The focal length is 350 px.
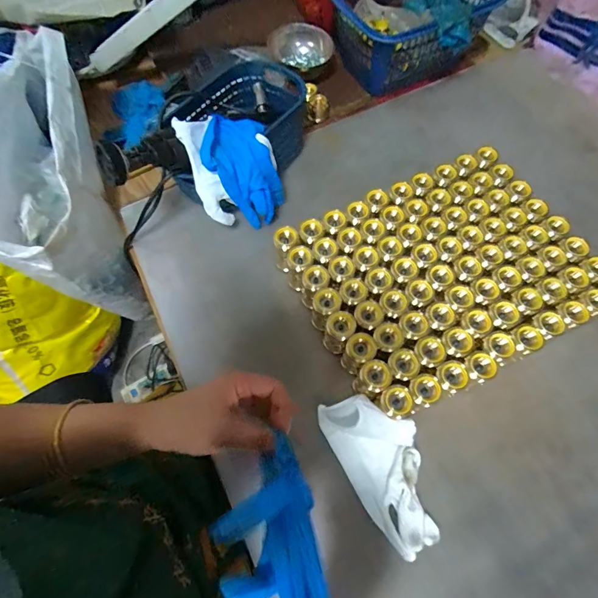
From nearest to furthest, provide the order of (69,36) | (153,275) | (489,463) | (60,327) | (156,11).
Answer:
(489,463)
(153,275)
(156,11)
(69,36)
(60,327)

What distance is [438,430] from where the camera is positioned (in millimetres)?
386

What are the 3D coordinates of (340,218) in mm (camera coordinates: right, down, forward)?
(51, -100, 438)

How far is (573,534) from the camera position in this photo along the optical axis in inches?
13.48

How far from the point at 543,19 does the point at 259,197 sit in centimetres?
64.9

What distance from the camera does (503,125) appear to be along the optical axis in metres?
0.551

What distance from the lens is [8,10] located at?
23.67 inches

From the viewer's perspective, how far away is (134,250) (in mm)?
506

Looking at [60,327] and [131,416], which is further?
[60,327]

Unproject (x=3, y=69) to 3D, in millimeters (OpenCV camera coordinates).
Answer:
(-410, -320, 492)

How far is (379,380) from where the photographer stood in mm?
367

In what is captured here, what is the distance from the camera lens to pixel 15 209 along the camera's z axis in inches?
20.28

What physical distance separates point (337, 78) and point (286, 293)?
15.34 inches

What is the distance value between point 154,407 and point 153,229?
301 millimetres

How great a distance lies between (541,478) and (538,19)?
2.559 feet

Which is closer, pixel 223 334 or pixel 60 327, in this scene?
pixel 223 334

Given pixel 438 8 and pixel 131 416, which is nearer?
pixel 131 416

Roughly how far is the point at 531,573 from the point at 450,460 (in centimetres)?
11.3

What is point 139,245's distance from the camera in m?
0.508

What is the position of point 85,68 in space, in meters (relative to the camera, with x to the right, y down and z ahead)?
(-0.393, -0.424, 0.651)

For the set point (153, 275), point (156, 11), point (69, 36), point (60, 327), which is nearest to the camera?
point (153, 275)

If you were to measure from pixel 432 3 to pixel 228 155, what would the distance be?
0.399 metres

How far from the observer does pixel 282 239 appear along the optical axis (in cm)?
43.7
